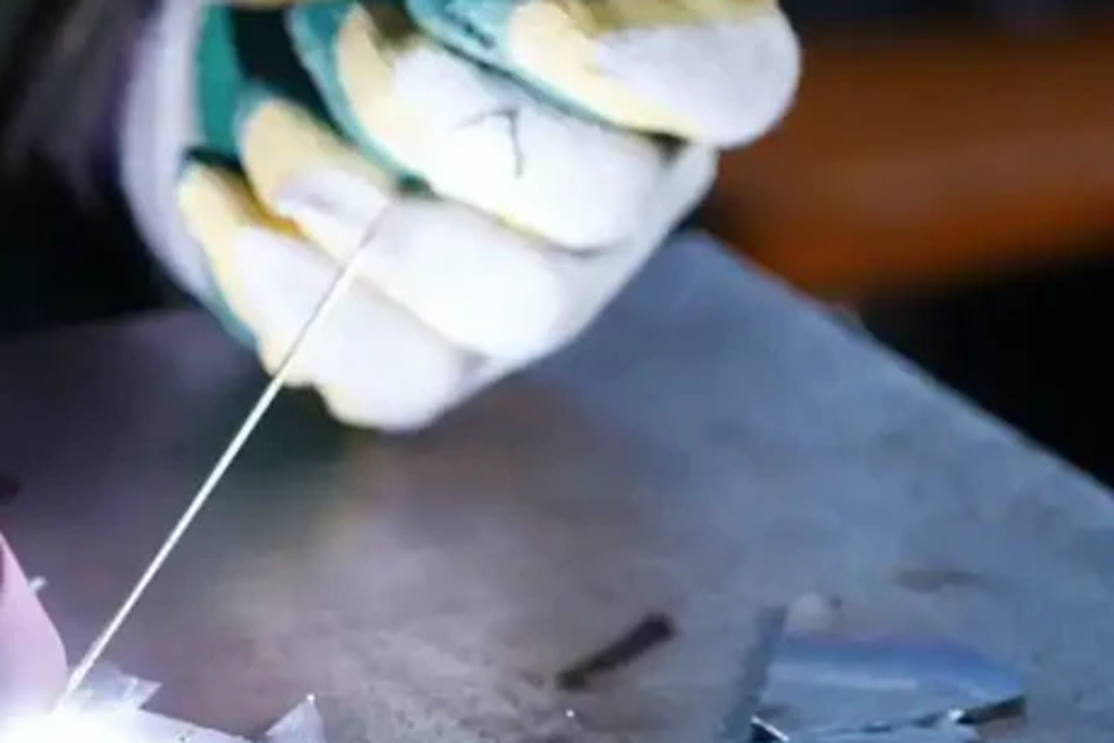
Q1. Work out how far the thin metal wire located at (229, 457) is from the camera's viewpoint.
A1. about 67.8 centimetres

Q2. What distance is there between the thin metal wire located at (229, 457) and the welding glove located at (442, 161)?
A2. about 6.4 centimetres

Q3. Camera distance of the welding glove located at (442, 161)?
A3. about 69.5 centimetres

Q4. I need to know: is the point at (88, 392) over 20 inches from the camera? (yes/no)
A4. yes

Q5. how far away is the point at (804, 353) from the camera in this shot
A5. about 76.5 centimetres

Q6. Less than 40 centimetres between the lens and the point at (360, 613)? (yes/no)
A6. no

